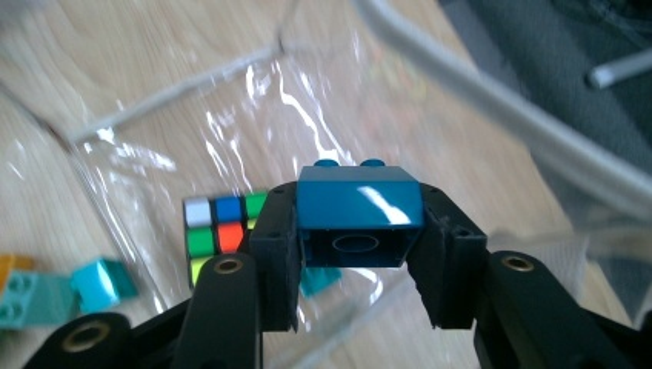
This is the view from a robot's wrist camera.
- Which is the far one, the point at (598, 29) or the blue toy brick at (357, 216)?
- the point at (598, 29)
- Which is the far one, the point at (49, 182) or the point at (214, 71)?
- the point at (214, 71)
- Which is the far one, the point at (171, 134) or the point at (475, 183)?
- the point at (475, 183)
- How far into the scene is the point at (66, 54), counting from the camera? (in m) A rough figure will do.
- 0.28 m
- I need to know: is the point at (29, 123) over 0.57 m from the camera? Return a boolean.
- false
